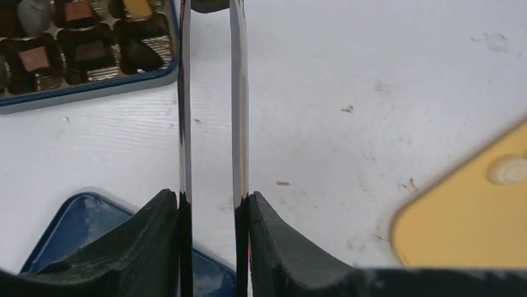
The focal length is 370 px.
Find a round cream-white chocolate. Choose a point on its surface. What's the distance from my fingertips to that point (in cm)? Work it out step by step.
Where the fingertips would meet: at (212, 197), depth: about 14.9 cm
Round cream-white chocolate: at (508, 171), depth: about 34.1 cm
Ahead = object depth - fingertip depth = 34.1 - 14.9 = 19.2 cm
Right of the fingertips: about 27.3 cm
Down from the fingertips: about -0.2 cm
Distance = sqrt(ahead^2 + right^2 + down^2) = sqrt(19.2^2 + 27.3^2 + (-0.2)^2) = 33.4 cm
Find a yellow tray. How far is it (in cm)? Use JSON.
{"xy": [466, 227], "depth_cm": 35.3}
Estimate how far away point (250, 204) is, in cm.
12.3
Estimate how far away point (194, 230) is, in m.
0.338
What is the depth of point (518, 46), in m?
0.349
